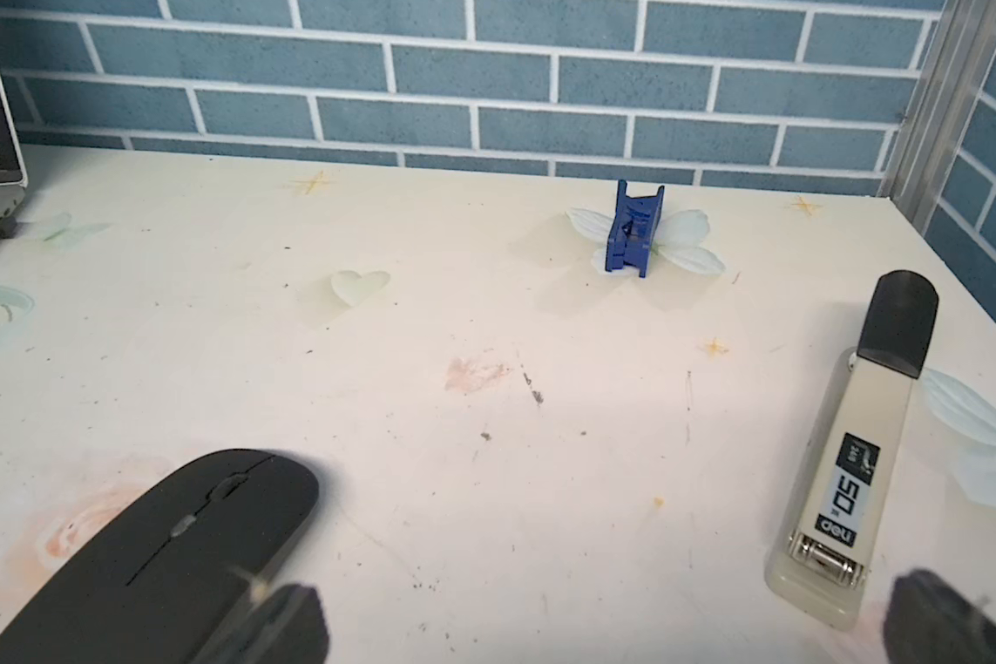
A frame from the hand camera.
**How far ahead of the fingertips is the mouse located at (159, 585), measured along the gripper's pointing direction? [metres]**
about 0.069 m

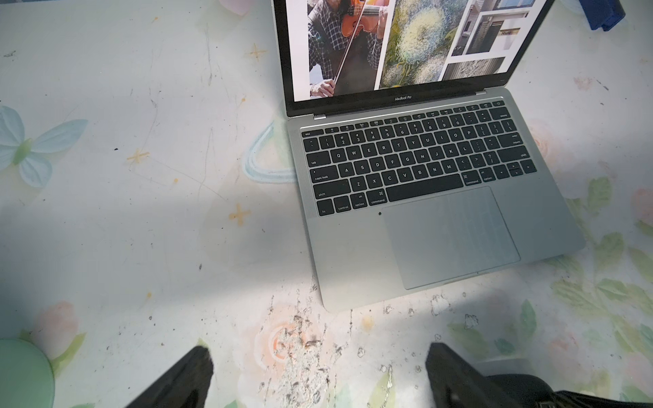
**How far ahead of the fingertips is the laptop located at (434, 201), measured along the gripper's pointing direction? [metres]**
about 0.181 m

